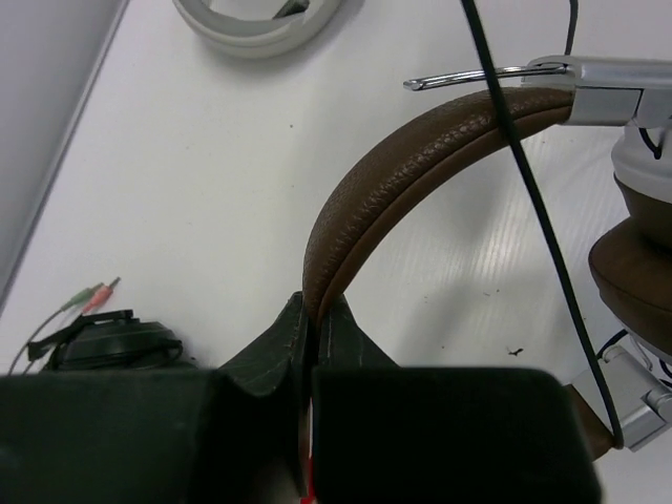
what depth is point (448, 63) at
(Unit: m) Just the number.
0.331
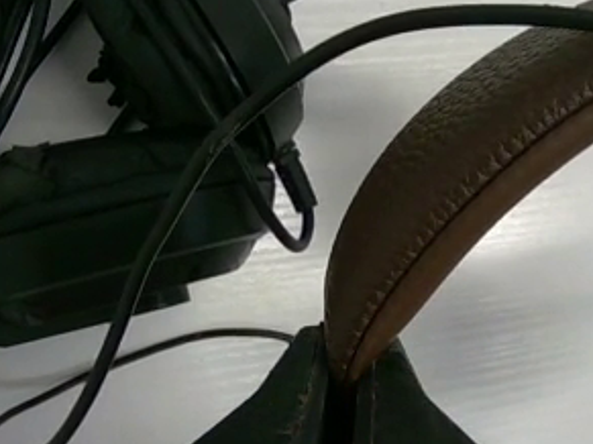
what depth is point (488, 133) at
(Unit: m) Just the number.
0.104
